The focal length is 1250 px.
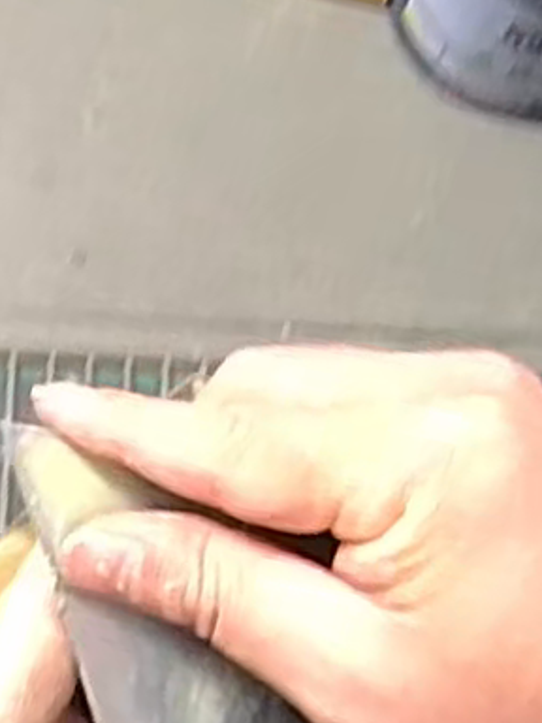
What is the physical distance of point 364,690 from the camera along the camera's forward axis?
21.6 centimetres

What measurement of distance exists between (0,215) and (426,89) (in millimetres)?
489

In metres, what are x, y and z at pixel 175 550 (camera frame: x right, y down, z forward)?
(-0.017, 0.034, 0.230)

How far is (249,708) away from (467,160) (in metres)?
1.205

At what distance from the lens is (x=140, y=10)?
4.491 feet

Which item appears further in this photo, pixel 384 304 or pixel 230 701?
pixel 384 304

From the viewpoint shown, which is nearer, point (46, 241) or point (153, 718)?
point (153, 718)

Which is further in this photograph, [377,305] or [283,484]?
[377,305]

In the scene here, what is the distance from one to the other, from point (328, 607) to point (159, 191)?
3.739 feet

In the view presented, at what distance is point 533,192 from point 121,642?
122.6 centimetres

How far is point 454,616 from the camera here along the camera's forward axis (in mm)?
207

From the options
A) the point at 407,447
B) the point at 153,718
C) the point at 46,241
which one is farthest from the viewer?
the point at 46,241

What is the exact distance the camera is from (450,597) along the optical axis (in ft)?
0.677

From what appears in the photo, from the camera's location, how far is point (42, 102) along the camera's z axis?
4.381 feet

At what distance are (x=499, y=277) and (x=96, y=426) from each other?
1.193m

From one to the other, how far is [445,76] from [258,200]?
249 millimetres

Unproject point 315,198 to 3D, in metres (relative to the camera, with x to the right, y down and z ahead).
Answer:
(0.049, -0.179, 1.371)

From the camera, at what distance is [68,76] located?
1345mm

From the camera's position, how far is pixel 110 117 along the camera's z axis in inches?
52.65

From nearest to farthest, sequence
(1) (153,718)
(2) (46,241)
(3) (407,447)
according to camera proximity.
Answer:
(3) (407,447) → (1) (153,718) → (2) (46,241)

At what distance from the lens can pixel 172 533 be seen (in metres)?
0.232

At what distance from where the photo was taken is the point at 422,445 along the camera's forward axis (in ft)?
0.687

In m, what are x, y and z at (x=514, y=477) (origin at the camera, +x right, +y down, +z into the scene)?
(0.040, 0.019, 0.206)
